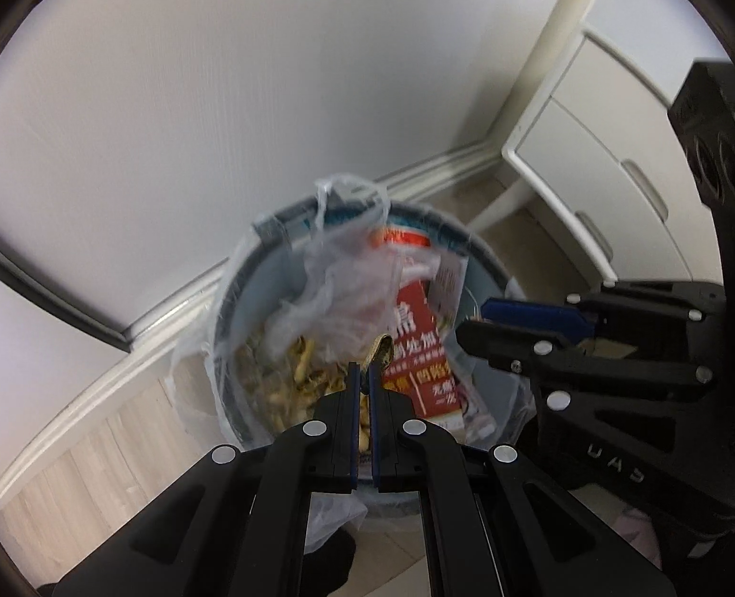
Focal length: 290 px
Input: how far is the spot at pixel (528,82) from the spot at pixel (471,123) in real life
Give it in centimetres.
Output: 19.2
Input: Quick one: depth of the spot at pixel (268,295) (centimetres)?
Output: 22.6
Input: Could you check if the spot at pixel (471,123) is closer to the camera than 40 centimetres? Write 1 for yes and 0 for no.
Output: 0
